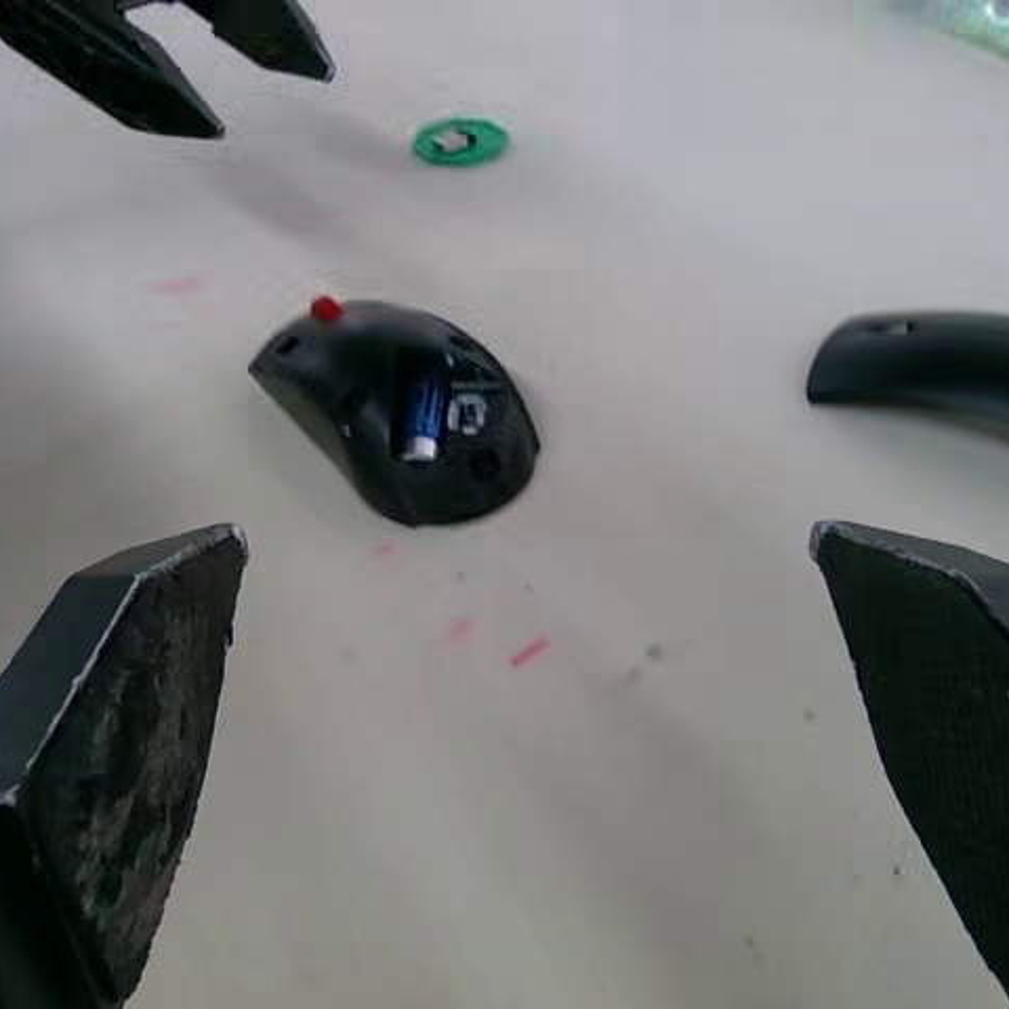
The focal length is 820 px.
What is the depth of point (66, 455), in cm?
27.4
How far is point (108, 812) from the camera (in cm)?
6.4
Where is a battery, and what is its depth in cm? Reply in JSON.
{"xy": [423, 425], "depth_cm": 24.1}
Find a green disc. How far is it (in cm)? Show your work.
Pixel: (452, 141)
Endpoints: (415, 141), (507, 141)
Size in pixels = 507 − 415 = 92 px
Physical size ≈ 4.8 cm
Distance = focal length × physical size ÷ size in pixels = 820 × 4.8 ÷ 92 = 42.8 cm
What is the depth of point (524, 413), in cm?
25.3
